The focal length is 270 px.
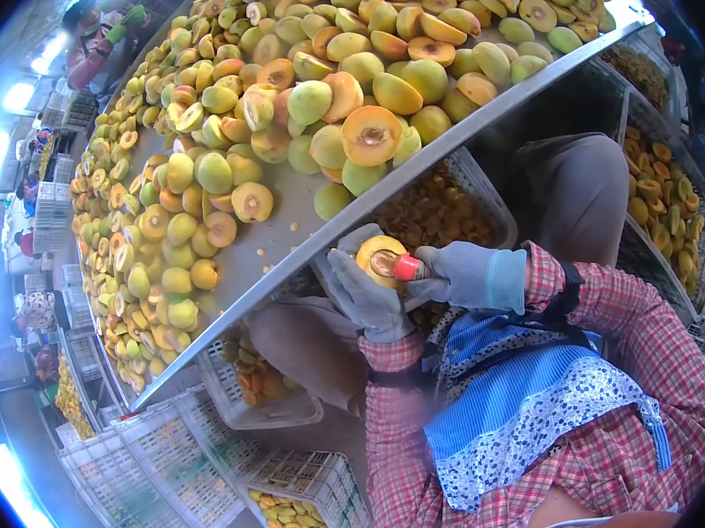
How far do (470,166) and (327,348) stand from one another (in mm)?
381

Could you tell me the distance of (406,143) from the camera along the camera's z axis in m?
0.27

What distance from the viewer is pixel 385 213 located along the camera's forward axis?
0.61 metres

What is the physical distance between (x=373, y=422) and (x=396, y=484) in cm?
8.9

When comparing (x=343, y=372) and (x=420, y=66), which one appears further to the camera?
(x=343, y=372)

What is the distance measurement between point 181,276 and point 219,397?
0.43 metres

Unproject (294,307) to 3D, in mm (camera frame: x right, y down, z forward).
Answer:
(-89, 66, 407)

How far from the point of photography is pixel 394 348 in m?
0.29

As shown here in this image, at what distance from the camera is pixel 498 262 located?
0.23 meters

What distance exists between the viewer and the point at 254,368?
2.276ft

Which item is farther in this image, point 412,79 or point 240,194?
point 240,194

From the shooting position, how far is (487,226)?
1.654 feet

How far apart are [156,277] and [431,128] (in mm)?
549

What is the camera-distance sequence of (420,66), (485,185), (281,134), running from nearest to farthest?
(420,66) < (281,134) < (485,185)

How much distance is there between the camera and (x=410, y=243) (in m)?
0.63

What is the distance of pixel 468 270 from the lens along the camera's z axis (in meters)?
0.24

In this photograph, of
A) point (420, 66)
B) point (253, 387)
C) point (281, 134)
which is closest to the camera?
point (420, 66)

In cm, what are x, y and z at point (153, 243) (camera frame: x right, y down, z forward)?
(-40.1, -4.3, 44.0)

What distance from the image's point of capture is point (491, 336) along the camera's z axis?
0.33 metres

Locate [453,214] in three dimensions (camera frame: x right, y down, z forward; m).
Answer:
(0.213, -0.105, 0.542)

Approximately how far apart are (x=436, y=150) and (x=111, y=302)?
2.539 feet

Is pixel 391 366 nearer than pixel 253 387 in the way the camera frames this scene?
Yes

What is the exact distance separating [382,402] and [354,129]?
0.993 feet
